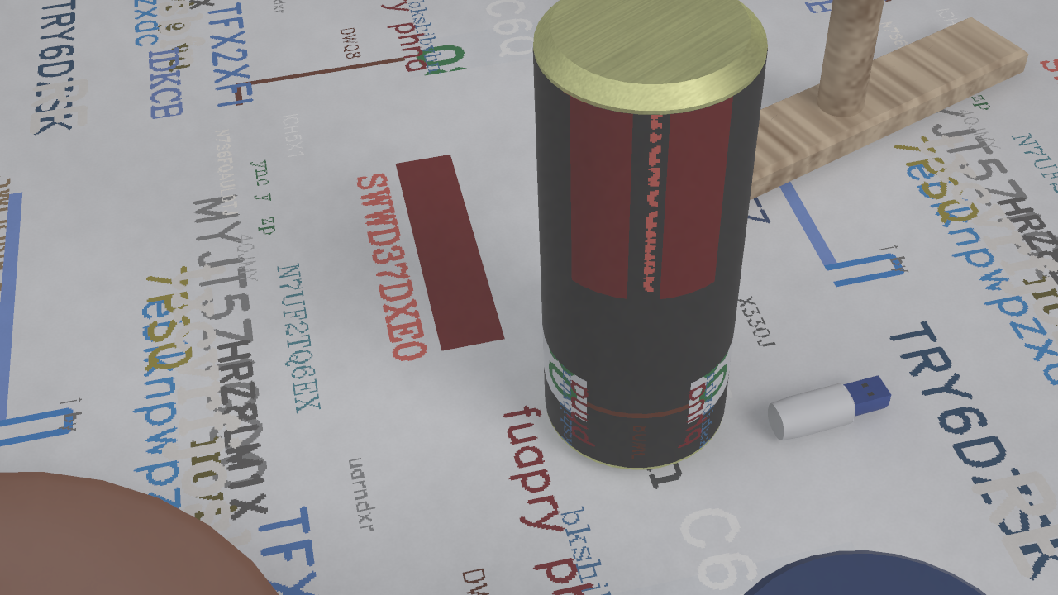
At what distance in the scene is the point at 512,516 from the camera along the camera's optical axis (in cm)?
36.1

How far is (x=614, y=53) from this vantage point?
0.28 m

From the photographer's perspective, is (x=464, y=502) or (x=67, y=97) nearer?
(x=464, y=502)

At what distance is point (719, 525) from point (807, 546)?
0.02 metres

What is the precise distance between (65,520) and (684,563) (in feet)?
0.54

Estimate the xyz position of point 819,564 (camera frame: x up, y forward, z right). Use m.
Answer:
(-0.048, 0.235, 0.053)

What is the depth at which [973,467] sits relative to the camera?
0.37 m

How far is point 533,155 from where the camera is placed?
471mm

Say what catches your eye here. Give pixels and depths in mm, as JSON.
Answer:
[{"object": "can", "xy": [643, 217], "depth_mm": 297}]

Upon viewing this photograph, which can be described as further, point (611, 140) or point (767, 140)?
point (767, 140)

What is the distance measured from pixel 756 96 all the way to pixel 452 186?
18.8cm

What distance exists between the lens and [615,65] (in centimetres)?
28.1

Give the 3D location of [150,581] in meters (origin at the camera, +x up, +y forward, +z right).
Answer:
(-0.073, 0.332, -0.097)

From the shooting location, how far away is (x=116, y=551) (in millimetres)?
338

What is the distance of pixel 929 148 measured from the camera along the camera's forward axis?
0.47 metres

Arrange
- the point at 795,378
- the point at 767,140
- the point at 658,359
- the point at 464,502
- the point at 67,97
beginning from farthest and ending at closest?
the point at 67,97
the point at 767,140
the point at 795,378
the point at 464,502
the point at 658,359

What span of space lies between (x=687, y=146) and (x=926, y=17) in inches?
11.16

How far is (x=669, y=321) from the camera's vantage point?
323mm
